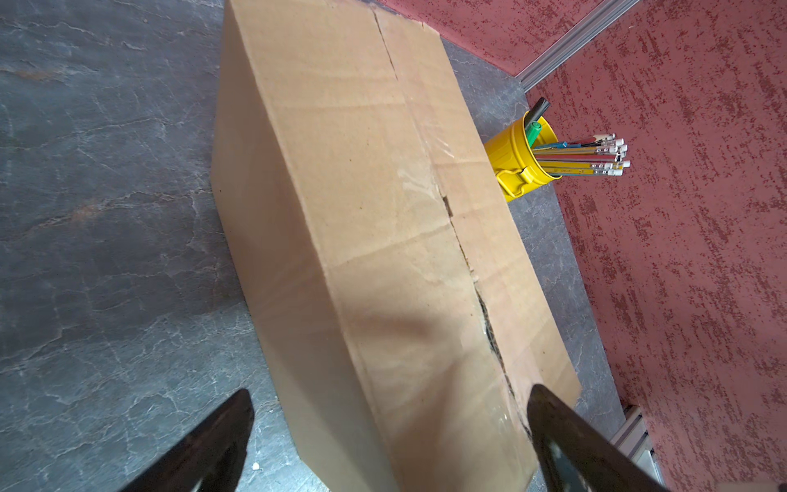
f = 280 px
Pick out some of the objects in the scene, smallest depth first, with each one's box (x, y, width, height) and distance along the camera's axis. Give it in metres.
- brown cardboard box: [212, 0, 368, 492], 0.108 m
- green marker: [525, 121, 17, 26], 0.337 m
- yellow metal bucket: [484, 116, 76, 86], 0.351 m
- black marker: [523, 97, 27, 36], 0.352 m

